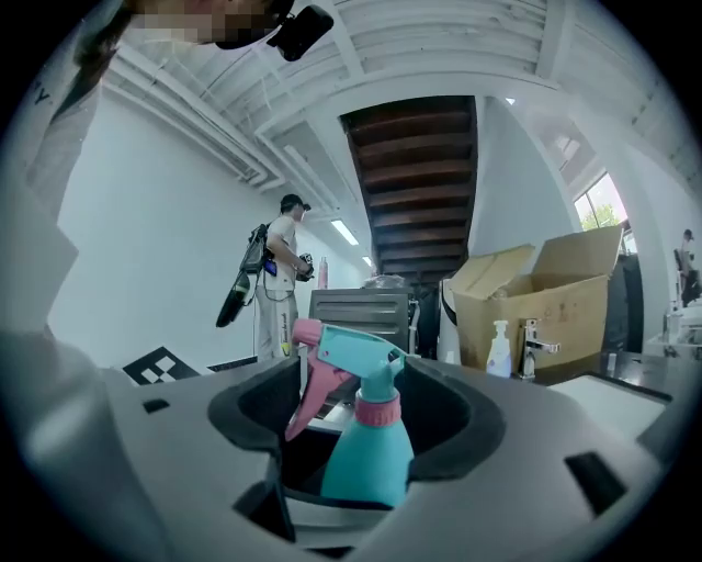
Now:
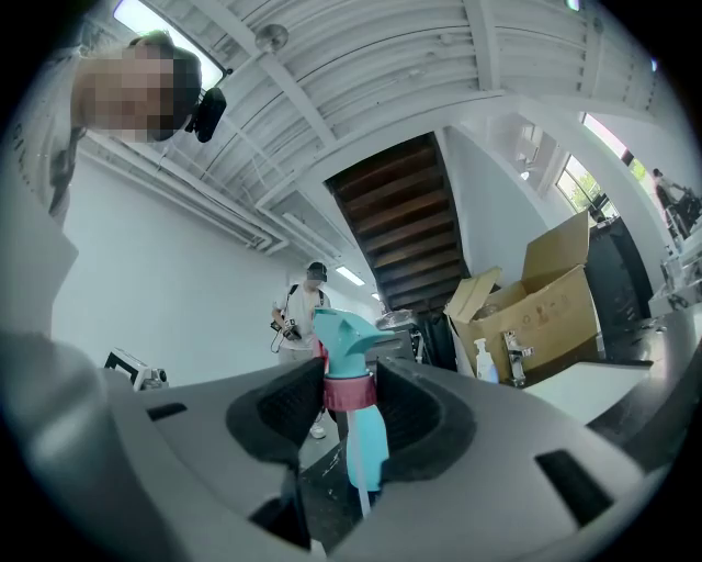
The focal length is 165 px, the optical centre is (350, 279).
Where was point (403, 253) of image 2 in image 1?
[408, 216]
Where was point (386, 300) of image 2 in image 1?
[379, 263]
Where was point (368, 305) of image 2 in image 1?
[355, 266]
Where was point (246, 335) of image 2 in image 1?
[224, 275]
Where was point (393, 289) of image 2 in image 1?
[388, 253]
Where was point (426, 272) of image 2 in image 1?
[426, 244]
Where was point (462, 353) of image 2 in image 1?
[449, 333]
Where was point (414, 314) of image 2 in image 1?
[406, 283]
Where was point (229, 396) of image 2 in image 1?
on the gripper
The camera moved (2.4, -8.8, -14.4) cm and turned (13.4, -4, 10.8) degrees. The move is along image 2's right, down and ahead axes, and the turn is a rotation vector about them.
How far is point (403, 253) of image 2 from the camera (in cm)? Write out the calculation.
In image 1: (408, 216)
Lens distortion: small
Without the rotation = (408, 216) rotated by (-13.4, 4, -10.8) degrees = (408, 246)
Disparity in y = 246 - 253 = -7 px, too small to triangulate
Depth by eye ≈ 205.4 cm
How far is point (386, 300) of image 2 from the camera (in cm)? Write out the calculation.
In image 1: (379, 263)
Lens distortion: small
Without the rotation = (379, 263) rotated by (-13.4, 4, -10.8) degrees = (391, 295)
Disparity in x = 391 - 386 = 5 px, too small to triangulate
Depth by eye ≈ 249.3 cm
